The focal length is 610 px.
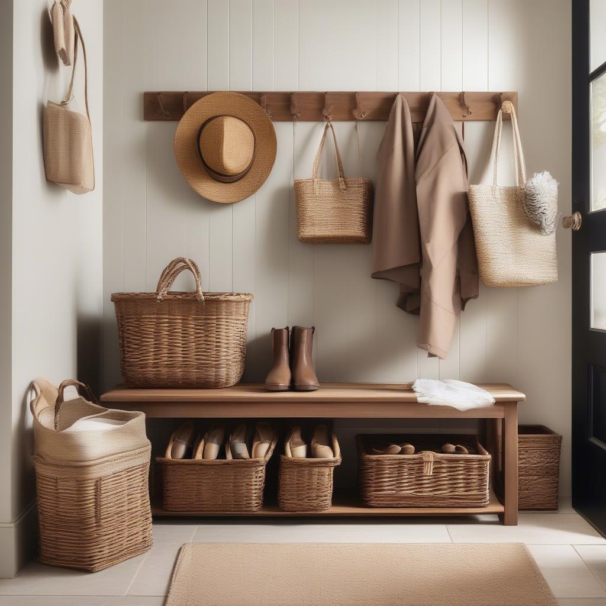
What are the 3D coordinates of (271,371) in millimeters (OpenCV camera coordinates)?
(-117, 258, 2299)

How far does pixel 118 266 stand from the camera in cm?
257

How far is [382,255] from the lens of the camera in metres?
2.38

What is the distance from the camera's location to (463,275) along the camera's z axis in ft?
7.92

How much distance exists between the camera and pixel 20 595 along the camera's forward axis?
1.70 m

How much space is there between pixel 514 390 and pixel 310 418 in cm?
82

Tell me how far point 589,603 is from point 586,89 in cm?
180

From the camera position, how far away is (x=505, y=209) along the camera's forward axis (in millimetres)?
2303

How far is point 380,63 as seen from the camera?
8.34 feet

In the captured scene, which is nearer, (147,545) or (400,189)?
(147,545)

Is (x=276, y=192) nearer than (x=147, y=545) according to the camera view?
No

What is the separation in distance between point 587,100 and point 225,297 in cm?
157

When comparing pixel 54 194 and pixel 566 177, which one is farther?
pixel 566 177

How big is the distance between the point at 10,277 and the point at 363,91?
1563mm

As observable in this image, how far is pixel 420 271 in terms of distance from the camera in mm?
2418

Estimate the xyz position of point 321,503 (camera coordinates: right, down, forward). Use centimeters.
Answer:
(6, 71, 217)

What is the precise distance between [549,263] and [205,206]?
54.9 inches

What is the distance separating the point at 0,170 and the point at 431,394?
1.58 m

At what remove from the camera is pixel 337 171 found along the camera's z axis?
8.32 ft

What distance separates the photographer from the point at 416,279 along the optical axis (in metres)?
2.42

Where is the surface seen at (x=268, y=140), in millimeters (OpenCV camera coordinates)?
(-142, -666, 2496)
